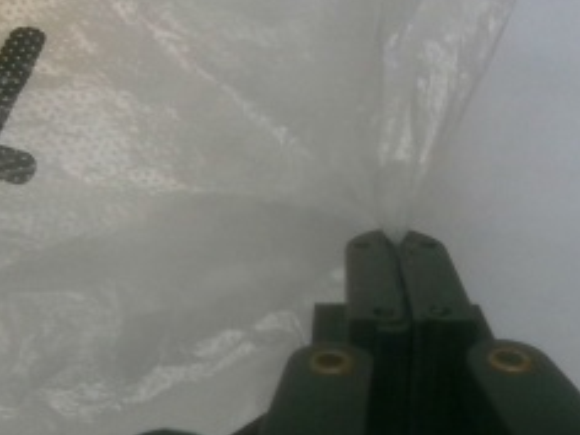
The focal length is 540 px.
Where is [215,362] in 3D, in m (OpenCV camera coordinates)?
(-0.016, 0.031, 0.114)

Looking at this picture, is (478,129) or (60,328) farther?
(478,129)

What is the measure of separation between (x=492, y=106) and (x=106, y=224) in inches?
4.43

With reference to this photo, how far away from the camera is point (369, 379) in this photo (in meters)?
0.066

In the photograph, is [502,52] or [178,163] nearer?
[178,163]

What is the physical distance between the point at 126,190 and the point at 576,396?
0.340 feet

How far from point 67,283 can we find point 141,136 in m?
0.039

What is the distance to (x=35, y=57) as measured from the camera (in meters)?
0.144

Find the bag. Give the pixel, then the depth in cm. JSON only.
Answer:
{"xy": [129, 249], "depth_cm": 12.4}

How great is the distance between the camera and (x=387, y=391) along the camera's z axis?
78 millimetres

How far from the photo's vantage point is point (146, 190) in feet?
0.424

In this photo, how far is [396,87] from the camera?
0.419 feet

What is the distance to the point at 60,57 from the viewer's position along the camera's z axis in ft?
0.471

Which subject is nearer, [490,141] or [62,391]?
[62,391]

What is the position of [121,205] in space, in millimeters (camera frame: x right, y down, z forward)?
(-38, -3, 128)

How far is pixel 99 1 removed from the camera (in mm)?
154

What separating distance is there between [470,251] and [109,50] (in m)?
0.109

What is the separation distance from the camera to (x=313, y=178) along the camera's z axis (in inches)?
5.18
